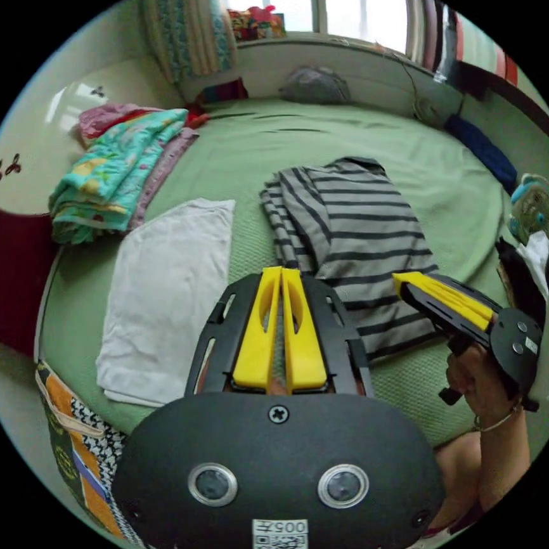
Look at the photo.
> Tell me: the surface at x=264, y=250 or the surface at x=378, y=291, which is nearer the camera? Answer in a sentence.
Comparing the surface at x=264, y=250 with the surface at x=378, y=291, the nearer to the camera is the surface at x=378, y=291.
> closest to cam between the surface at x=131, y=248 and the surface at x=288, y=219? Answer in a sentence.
Of the surface at x=288, y=219 and the surface at x=131, y=248, the one nearer the lens is the surface at x=288, y=219.
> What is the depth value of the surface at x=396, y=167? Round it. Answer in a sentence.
Looking through the camera, the surface at x=396, y=167 is about 0.42 m away.
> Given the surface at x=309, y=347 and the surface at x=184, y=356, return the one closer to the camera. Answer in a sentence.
Checking the surface at x=309, y=347 against the surface at x=184, y=356, the one with less depth is the surface at x=309, y=347.
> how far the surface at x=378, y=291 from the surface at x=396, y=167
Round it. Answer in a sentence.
The real-world distance between the surface at x=378, y=291 and the surface at x=396, y=167 is approximately 0.45 m.
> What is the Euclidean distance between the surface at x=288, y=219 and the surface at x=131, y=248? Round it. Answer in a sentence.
The 3D distance between the surface at x=288, y=219 and the surface at x=131, y=248 comes to 0.38 m.
